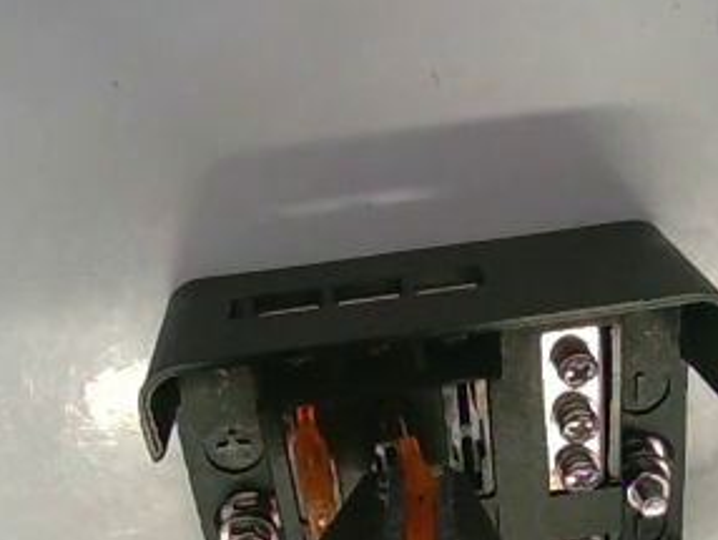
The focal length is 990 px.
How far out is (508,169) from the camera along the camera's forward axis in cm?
16.5

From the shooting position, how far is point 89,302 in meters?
0.171

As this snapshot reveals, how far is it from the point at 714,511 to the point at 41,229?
0.459 feet

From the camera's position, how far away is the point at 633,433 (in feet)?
0.543

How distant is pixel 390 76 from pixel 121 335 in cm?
6.4

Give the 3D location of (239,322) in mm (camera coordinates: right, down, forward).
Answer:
(-18, 8, 155)

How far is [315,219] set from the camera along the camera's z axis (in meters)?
0.167

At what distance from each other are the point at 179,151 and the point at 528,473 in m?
0.078

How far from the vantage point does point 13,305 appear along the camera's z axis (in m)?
0.171

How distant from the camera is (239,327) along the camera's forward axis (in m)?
0.153

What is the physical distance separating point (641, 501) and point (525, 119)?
2.68 inches

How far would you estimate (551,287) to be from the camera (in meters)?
0.152

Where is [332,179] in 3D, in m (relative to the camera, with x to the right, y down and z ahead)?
(-0.004, -0.015, 0.164)

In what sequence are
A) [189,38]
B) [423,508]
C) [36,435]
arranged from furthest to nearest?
1. [36,435]
2. [189,38]
3. [423,508]

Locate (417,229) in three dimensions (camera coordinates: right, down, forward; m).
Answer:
(0.010, -0.007, 0.168)

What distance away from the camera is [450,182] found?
165mm

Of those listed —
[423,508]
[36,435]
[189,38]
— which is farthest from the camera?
[36,435]

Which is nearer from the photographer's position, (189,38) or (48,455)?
(189,38)

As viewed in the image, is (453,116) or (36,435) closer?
(453,116)

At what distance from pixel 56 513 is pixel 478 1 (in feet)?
0.398

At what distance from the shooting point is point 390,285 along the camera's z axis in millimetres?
162

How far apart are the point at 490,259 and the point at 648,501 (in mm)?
51
